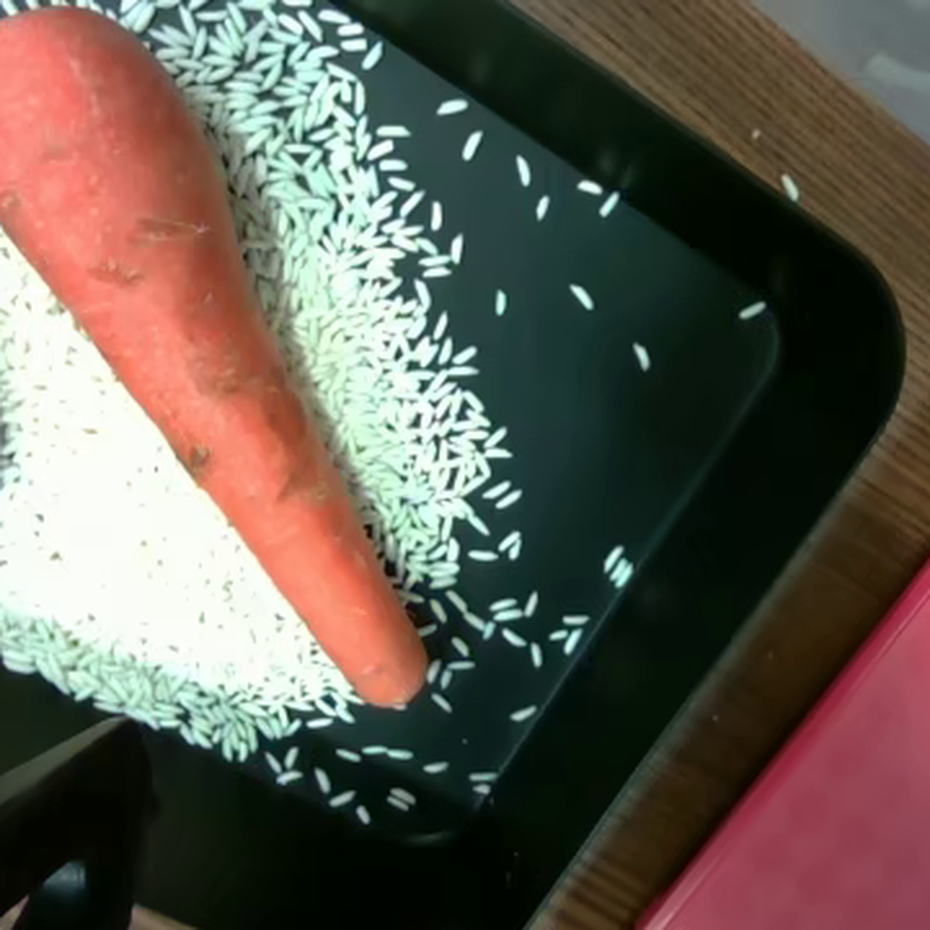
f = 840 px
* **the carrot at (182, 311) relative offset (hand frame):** left: 7cm; up: 3cm; forward: 8cm
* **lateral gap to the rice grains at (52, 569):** left: 12cm
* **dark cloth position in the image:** no dark cloth visible
